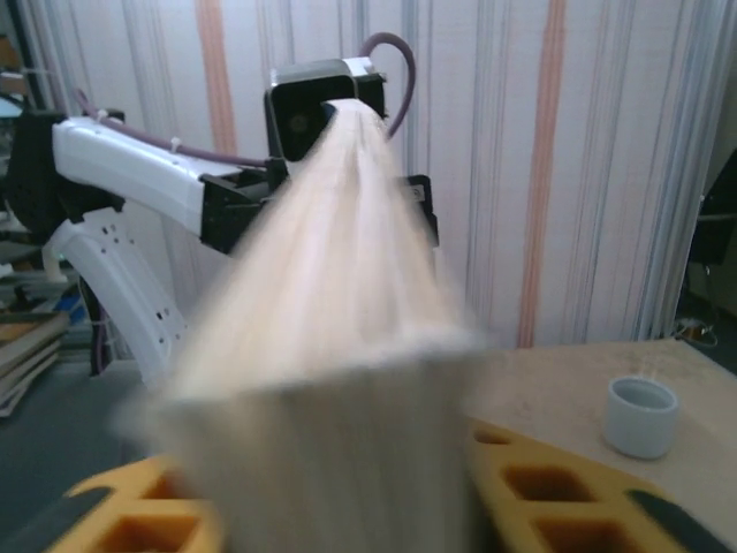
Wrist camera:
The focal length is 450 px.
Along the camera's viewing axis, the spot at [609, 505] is 6.0cm out.
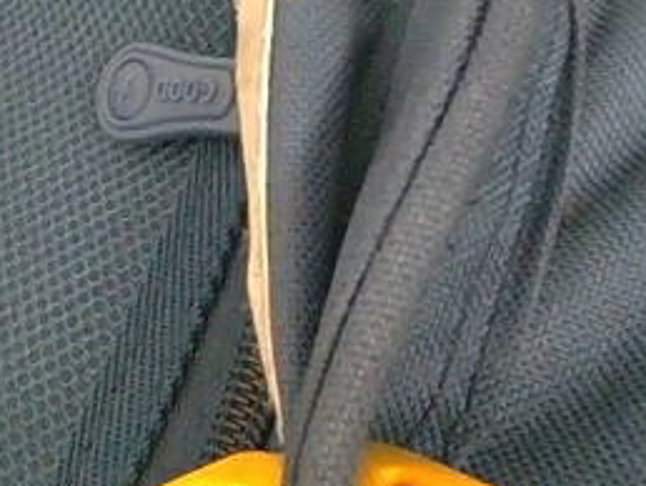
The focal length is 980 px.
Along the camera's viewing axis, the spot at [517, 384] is 11.3cm out.
